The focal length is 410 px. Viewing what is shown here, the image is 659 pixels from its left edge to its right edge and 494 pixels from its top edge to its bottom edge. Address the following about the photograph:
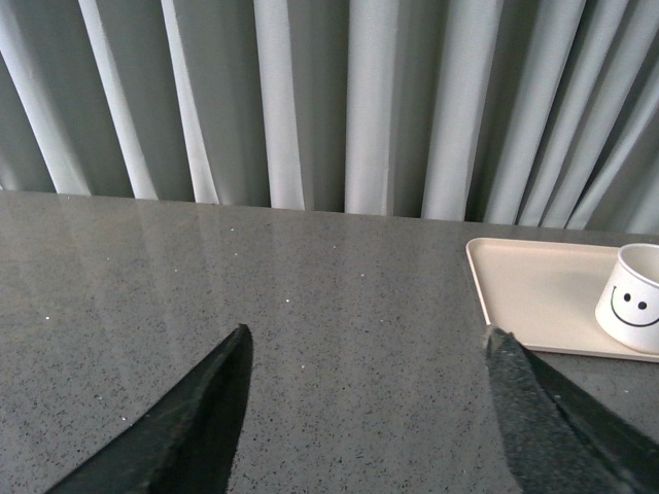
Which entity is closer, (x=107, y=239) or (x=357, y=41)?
(x=357, y=41)

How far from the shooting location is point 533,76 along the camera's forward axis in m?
0.543

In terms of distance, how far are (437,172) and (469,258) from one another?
0.162 m

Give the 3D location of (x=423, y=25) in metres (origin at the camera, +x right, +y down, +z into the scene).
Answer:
(0.128, -0.307, 0.548)

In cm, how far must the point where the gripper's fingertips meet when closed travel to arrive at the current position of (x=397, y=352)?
33.8

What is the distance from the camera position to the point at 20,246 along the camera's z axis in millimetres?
603

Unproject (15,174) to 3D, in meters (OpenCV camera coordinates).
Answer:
(-0.578, -0.146, 0.751)

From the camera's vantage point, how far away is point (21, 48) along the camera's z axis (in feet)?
1.959

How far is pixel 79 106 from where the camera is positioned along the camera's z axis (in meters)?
0.679

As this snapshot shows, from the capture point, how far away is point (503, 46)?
548 mm

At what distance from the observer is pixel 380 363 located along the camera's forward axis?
41.1 centimetres

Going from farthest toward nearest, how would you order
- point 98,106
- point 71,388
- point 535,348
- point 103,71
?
1. point 98,106
2. point 103,71
3. point 535,348
4. point 71,388

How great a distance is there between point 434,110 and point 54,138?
624 millimetres

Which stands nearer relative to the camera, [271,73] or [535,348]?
[535,348]

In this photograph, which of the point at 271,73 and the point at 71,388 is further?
the point at 271,73

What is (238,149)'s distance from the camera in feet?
2.231

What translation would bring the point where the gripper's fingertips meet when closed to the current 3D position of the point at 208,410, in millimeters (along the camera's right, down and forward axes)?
(-30, 6, -29)

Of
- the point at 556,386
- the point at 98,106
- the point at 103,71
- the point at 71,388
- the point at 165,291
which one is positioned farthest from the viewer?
the point at 98,106

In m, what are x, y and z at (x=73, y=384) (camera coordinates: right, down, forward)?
(-0.242, 0.124, 0.386)

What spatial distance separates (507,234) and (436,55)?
29.0cm

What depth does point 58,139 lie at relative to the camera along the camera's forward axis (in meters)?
0.684

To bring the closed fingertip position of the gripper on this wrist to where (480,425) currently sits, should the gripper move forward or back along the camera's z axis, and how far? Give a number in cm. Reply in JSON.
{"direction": "forward", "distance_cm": 25.0}

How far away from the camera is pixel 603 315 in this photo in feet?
1.483

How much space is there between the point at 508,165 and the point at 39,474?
0.663 meters

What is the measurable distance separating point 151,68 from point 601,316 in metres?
0.693

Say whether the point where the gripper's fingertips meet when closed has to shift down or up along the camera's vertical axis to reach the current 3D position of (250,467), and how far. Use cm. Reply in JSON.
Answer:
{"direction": "down", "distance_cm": 14.6}

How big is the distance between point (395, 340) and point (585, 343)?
20.5cm
